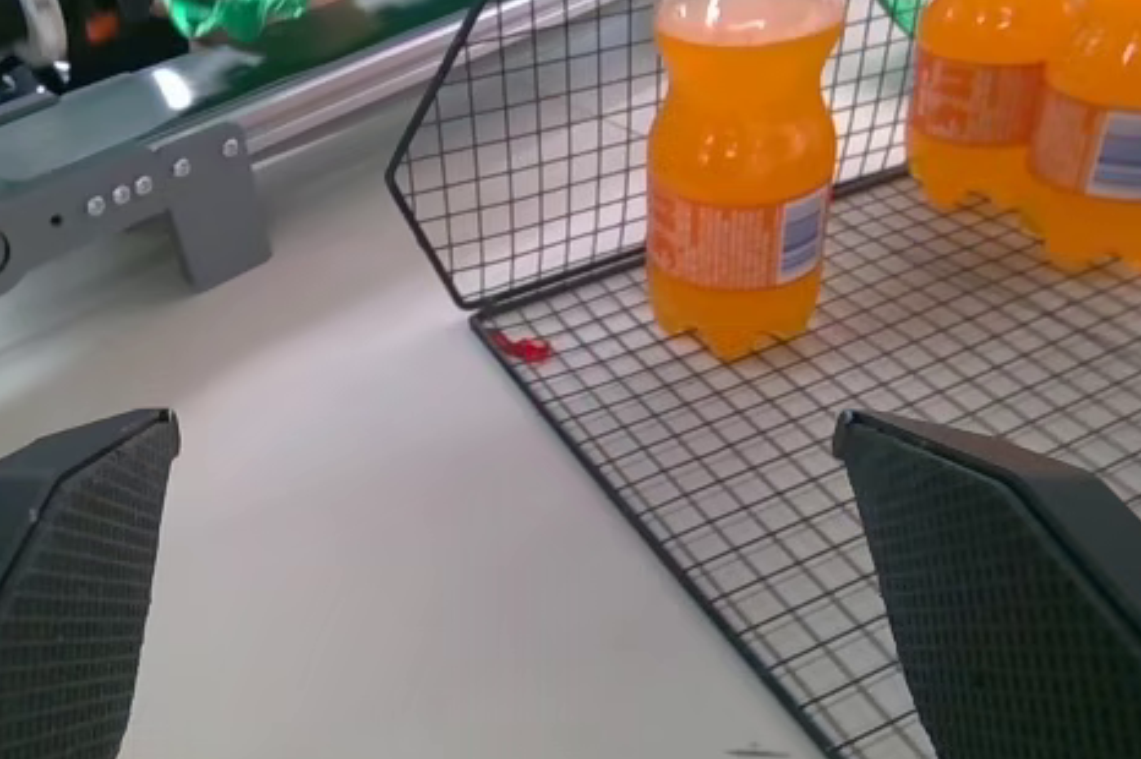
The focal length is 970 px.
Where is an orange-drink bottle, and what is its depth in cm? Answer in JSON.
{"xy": [750, 20], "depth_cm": 28.4}
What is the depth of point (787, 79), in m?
0.289
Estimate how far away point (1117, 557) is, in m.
0.066
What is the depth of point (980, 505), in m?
0.076
